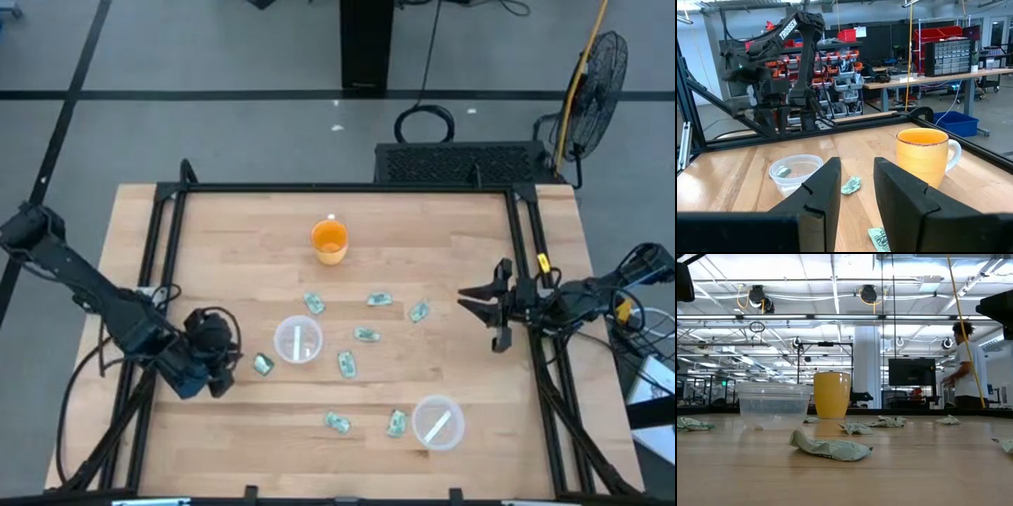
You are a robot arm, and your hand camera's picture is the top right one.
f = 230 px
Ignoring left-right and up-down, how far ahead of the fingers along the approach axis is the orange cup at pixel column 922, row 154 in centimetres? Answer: 23.4 cm from the fingertips.
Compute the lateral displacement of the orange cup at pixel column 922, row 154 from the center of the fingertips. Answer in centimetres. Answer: My estimate is 13.1 cm right.
